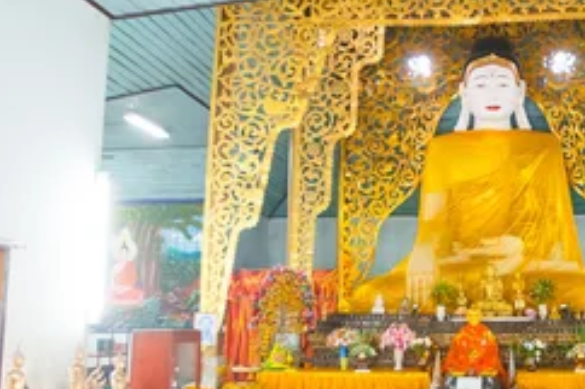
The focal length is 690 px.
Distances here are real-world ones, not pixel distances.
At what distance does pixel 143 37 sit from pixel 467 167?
16.2 ft

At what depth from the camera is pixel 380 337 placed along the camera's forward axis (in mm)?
9095

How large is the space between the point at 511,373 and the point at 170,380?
158 inches

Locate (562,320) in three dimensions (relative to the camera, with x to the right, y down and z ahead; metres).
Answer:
(3.59, 1.69, 8.65)

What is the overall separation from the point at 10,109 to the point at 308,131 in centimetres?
385

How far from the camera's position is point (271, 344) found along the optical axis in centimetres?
914

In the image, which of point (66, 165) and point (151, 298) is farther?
point (151, 298)

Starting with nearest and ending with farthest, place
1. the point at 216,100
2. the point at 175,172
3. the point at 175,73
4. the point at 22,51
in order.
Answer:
the point at 22,51 → the point at 216,100 → the point at 175,73 → the point at 175,172

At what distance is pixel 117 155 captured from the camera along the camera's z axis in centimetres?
1511

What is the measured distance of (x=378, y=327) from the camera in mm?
9372

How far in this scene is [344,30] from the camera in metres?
7.33

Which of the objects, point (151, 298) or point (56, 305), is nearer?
point (56, 305)

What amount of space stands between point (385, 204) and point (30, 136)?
6.04 m

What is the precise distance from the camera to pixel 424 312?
9478 mm

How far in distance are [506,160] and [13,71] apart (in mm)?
7117

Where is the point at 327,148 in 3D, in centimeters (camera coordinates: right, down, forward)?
(51, -59, 923)

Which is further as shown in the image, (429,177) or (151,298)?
(151,298)

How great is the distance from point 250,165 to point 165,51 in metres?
3.01

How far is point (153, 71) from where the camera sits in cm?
993

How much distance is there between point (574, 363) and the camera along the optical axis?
8.11 meters

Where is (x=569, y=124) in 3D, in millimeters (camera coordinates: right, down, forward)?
(4192, -1082, 9906)

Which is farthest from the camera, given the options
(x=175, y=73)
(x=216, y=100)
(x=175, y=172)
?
(x=175, y=172)

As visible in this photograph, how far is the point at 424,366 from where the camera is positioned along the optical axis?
8520mm
